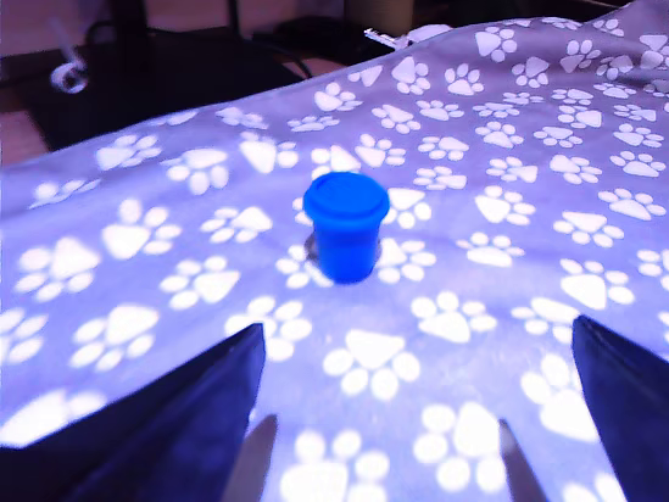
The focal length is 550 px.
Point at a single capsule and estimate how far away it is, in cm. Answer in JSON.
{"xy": [346, 226], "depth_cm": 21.8}
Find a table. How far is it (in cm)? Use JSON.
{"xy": [634, 160], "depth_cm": 35.6}
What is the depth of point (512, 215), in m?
0.296
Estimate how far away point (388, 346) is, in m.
0.214
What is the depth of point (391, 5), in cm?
51.5
